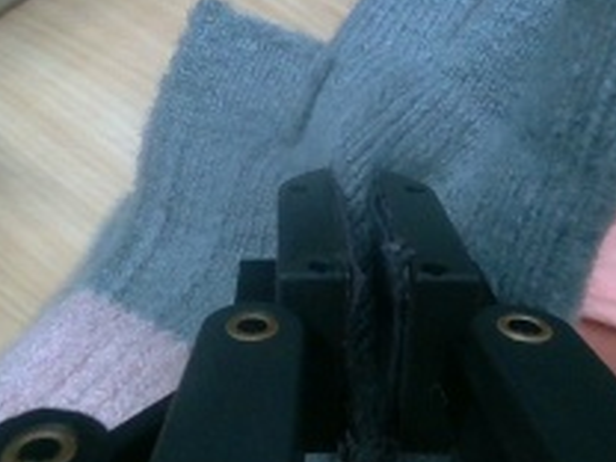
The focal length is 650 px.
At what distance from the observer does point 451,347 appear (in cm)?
7.3

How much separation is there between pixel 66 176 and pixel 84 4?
0.12m

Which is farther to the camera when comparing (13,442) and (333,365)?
(333,365)

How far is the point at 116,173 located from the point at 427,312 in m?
0.23

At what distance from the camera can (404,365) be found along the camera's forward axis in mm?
75

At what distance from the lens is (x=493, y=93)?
0.353 ft

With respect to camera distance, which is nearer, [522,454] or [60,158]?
[522,454]

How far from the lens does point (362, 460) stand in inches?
3.34

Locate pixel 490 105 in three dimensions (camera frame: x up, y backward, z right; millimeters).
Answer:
(21, -107, 30)

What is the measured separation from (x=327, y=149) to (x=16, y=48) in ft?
0.90

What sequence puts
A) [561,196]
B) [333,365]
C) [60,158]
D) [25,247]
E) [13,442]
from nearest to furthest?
1. [13,442]
2. [333,365]
3. [561,196]
4. [25,247]
5. [60,158]

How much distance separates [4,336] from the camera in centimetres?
24.1

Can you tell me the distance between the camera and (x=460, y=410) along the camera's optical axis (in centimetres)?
7.3

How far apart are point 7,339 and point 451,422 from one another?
211mm

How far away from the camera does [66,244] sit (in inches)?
10.31

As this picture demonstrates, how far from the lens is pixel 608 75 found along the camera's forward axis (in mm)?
90

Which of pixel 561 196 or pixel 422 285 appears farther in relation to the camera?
pixel 561 196

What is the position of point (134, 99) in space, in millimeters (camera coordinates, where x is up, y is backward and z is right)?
(63, -304, -83)

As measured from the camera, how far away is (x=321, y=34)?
1.080ft

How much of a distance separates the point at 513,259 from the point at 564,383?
42 mm

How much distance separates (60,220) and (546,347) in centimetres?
23.9

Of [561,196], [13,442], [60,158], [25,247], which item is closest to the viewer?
[13,442]

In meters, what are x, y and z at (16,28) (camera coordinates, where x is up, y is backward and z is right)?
(0.107, -0.329, -0.154)
